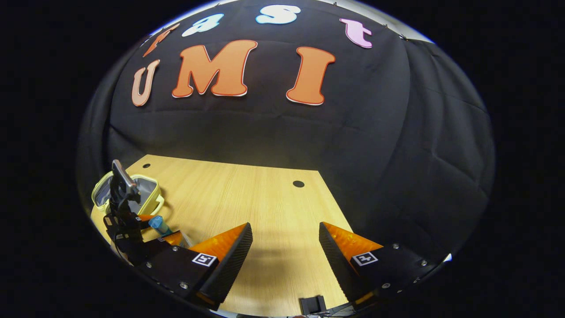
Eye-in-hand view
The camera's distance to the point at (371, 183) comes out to 80.9 cm.
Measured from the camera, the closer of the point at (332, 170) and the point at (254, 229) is the point at (254, 229).
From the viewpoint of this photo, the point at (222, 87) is 46.3 cm away.
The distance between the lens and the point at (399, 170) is 58.3 cm.
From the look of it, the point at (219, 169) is 64.3 cm from the camera.
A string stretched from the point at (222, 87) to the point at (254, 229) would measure 59.3 cm.
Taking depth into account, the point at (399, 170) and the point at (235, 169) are 86.5 cm apart.
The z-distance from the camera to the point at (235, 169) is 66.2 cm.
